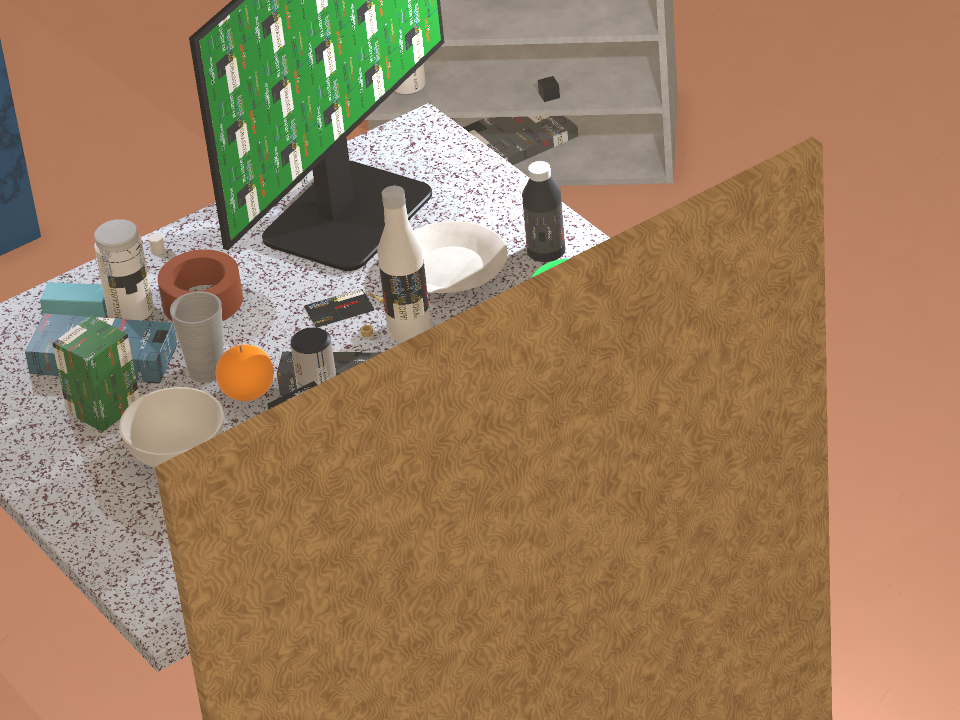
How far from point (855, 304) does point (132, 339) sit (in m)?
1.783

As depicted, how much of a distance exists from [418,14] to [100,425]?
0.788m

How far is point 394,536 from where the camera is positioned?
3.876 meters

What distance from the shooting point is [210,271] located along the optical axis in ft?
14.790

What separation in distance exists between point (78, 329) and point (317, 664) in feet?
2.097

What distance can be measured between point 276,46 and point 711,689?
1.050 m

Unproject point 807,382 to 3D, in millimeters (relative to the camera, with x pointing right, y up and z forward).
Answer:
(425, -29, 4205)

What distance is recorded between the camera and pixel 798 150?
3.983 meters

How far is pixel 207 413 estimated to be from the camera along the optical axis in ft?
13.969

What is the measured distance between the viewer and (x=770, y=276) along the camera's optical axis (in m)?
4.055

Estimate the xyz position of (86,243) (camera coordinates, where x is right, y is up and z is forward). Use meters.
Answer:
(-0.738, 0.218, 6.077)

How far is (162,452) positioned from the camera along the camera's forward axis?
4244 millimetres

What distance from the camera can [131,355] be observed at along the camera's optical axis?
4279 millimetres

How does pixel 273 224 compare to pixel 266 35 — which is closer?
pixel 266 35

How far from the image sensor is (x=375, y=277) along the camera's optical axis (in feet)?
14.787

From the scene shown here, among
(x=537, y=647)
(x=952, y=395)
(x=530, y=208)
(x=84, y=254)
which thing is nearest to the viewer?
(x=537, y=647)

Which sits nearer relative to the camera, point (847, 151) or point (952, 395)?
point (952, 395)
